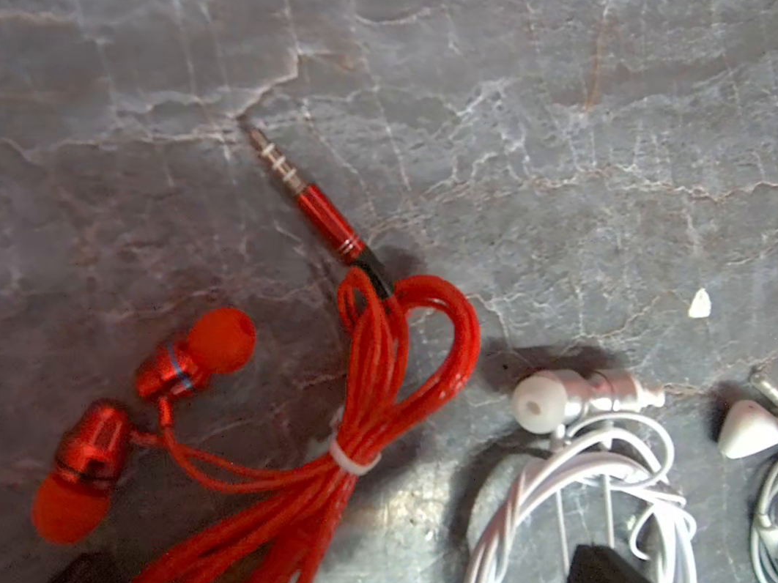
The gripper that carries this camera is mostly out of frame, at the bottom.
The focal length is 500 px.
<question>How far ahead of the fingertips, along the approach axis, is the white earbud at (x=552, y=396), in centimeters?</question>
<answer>2.9 centimeters</answer>
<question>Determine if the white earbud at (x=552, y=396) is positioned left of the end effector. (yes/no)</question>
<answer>No</answer>
